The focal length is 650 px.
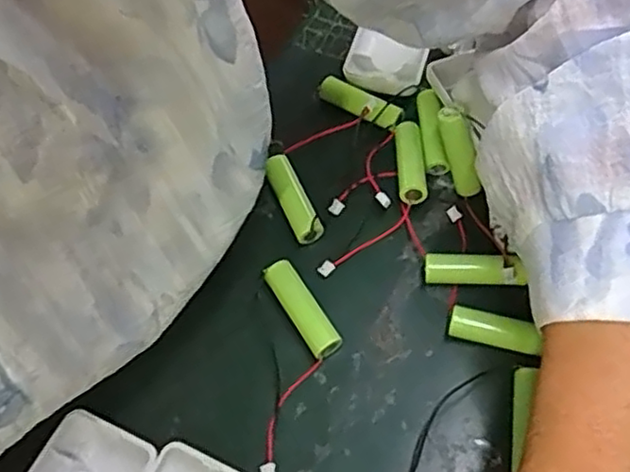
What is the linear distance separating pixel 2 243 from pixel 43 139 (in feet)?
0.138

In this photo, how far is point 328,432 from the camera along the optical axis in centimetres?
30.1

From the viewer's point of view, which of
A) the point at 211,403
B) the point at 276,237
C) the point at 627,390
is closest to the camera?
the point at 627,390

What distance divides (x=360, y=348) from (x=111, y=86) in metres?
0.159

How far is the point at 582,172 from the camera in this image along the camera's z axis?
0.208 meters

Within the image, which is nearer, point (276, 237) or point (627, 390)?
point (627, 390)

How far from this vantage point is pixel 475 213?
12.86 inches

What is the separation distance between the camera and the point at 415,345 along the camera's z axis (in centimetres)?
31.2

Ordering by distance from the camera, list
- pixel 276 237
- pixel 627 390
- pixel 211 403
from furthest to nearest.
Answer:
1. pixel 276 237
2. pixel 211 403
3. pixel 627 390

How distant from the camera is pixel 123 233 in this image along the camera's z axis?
270 millimetres

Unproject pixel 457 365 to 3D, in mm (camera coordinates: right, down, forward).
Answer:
(68, 60, 306)

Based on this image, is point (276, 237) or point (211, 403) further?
point (276, 237)

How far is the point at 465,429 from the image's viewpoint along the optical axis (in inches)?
11.45

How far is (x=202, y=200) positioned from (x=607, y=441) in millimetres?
174

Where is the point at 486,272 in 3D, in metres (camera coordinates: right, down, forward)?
(0.083, 0.017, 0.308)

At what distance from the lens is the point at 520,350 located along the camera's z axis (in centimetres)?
29.4

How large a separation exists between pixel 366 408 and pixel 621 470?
0.432 ft

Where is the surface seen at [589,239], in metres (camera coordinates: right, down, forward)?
(0.092, 0.001, 0.208)

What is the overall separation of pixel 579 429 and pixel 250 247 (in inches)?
7.67

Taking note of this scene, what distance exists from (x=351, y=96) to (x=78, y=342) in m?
0.189

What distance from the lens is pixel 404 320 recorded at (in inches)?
12.49

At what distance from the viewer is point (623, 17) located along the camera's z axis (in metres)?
0.209
